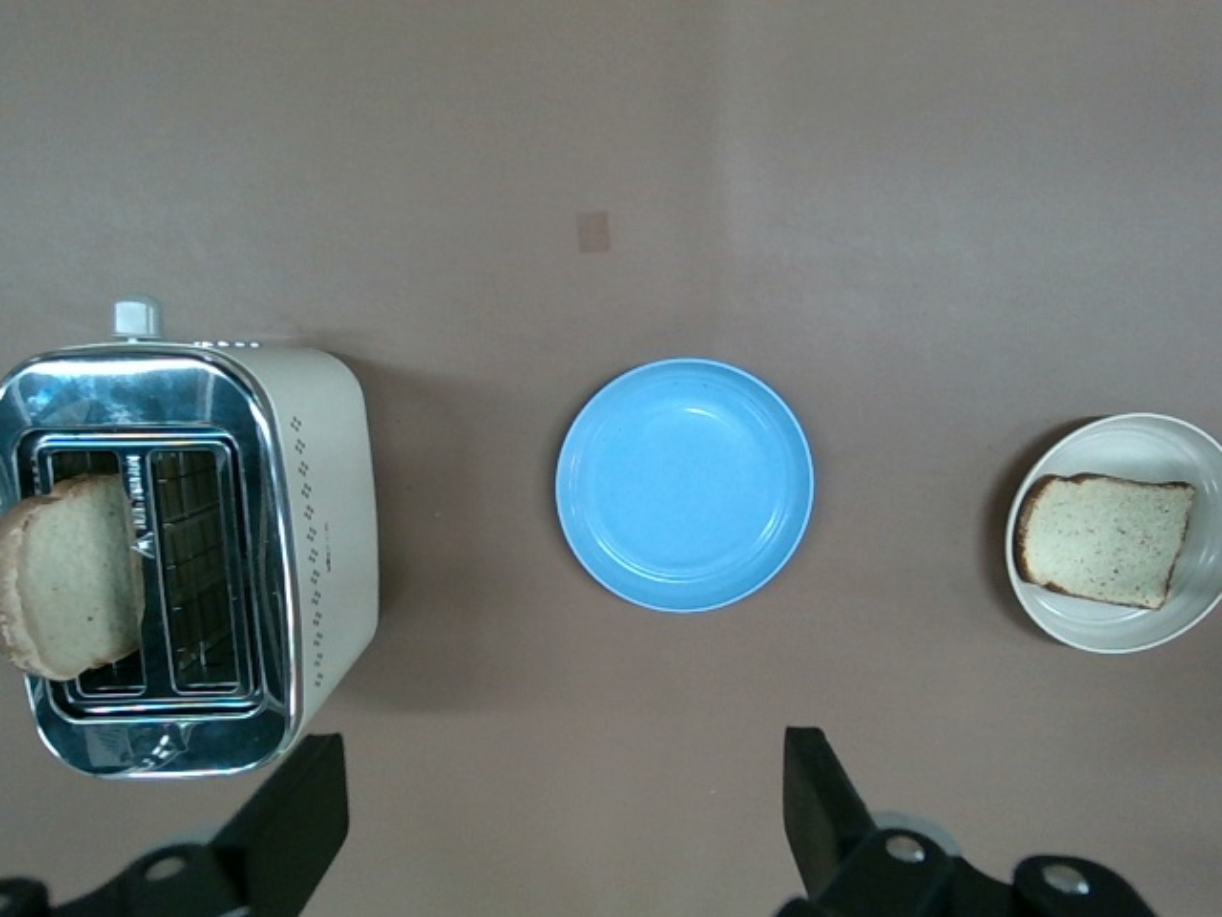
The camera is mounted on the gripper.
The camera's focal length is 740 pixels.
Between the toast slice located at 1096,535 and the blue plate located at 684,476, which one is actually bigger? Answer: blue plate
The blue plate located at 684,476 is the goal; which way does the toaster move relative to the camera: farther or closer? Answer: farther
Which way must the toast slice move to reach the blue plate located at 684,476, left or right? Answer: left
